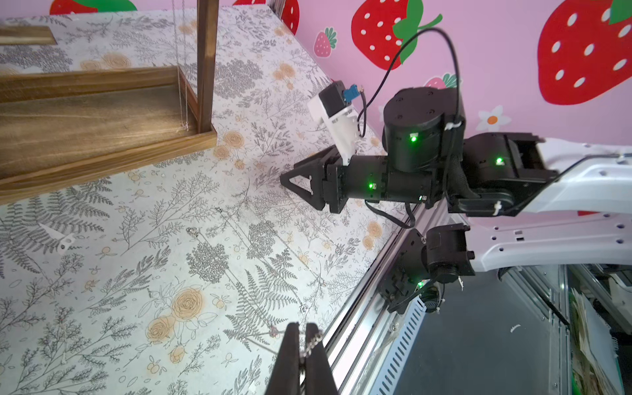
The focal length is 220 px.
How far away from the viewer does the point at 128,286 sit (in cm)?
29.2

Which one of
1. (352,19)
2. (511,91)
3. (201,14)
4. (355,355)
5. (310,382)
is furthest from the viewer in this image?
(352,19)

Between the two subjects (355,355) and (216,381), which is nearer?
(216,381)

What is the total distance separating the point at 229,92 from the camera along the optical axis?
0.48m

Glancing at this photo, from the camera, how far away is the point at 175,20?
1.639ft

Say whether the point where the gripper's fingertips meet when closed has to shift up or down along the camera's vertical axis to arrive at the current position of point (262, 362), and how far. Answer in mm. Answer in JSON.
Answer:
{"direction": "down", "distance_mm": 163}

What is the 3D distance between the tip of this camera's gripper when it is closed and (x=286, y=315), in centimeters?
28.7

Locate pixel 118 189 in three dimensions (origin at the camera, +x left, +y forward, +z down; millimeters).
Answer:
(283, 330, -23)

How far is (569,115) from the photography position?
16.73 inches

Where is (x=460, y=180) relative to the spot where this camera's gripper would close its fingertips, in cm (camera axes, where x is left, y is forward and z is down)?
(-15.5, 12.8, -7.4)

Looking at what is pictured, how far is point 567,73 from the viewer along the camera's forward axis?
402 mm

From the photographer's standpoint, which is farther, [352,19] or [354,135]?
[352,19]

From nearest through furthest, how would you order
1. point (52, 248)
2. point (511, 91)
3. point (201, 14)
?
point (201, 14) < point (52, 248) < point (511, 91)

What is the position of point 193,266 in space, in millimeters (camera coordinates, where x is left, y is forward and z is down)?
(170, 329, 85)

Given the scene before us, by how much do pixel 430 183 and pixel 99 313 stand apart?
424 mm

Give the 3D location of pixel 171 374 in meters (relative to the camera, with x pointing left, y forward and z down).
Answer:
(0.172, 0.277, 0.199)

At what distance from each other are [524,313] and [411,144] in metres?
0.69

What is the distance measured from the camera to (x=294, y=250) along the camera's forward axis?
40.1 cm

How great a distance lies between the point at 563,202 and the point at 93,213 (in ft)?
1.88

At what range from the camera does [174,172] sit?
37.0 centimetres

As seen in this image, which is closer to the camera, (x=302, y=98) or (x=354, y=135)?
(x=354, y=135)

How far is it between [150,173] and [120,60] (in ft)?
0.77

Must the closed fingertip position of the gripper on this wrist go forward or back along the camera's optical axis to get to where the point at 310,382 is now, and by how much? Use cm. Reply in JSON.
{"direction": "back", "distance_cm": 3.2}

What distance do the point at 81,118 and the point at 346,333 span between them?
540mm

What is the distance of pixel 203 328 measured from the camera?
30.7 cm

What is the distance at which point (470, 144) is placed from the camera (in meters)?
0.25

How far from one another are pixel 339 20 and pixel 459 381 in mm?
847
